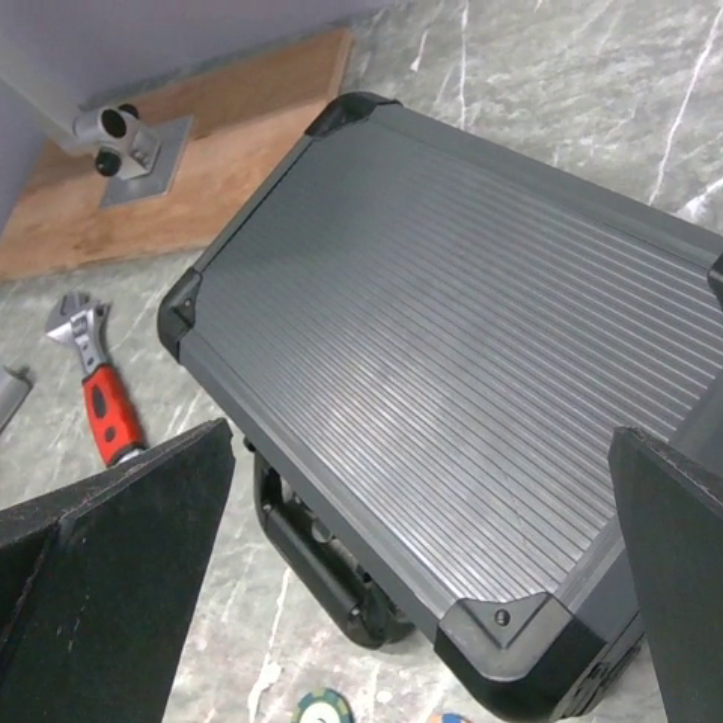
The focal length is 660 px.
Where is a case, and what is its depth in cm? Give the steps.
Position in the image: (442, 312)
Endpoints: (311, 590), (616, 194)
Apparent span = sqrt((616 - 311)^2 + (590 - 194)^2) = 500 px
Real span ≈ 25.5 cm
Depth = focal length * real span / apparent span = 660 * 25.5 / 500 = 33.7 cm
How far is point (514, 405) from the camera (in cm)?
27.9
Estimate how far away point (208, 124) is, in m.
0.646
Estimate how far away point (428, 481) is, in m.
0.282
